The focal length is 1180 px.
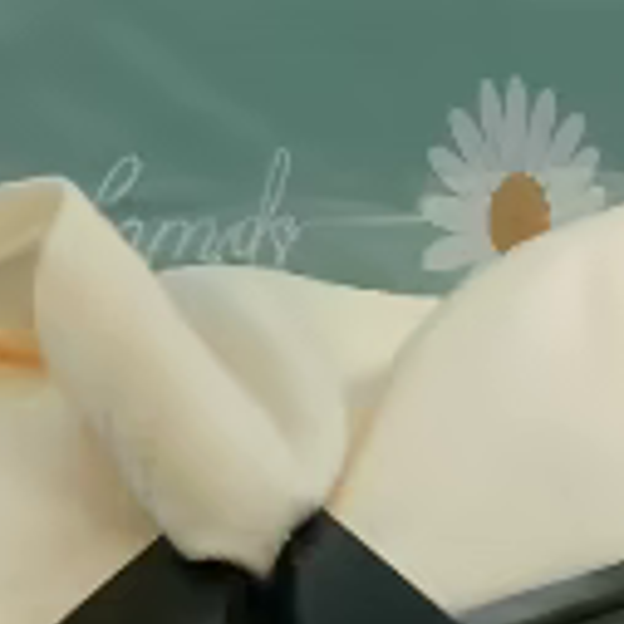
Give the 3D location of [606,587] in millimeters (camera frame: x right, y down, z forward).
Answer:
(141, 132, 567)

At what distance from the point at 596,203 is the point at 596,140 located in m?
0.029

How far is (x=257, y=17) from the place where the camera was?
43.0cm

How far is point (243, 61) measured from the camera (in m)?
0.426

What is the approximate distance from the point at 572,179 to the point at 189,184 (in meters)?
0.205

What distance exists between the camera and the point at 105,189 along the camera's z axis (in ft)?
1.291

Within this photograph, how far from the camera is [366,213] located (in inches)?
18.29

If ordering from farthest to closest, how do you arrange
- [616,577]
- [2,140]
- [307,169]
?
1. [616,577]
2. [307,169]
3. [2,140]

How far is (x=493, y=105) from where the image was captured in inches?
19.94

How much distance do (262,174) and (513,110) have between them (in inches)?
5.41

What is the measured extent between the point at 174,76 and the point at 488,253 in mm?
169

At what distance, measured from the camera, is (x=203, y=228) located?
0.418 meters

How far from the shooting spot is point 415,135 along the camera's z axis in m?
0.480

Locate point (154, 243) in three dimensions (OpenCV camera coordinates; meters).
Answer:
(-0.054, -0.024, 0.406)

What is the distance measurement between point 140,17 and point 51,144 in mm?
56

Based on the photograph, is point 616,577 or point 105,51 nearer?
point 105,51

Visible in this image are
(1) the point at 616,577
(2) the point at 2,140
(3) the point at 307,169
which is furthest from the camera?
(1) the point at 616,577

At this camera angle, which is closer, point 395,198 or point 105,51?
point 105,51

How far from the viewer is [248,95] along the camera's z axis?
0.428m

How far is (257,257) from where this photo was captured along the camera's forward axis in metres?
0.433

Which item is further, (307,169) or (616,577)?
(616,577)

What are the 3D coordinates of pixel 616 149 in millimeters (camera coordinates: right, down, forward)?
(142, -76, 558)

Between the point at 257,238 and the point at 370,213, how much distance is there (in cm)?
5.6
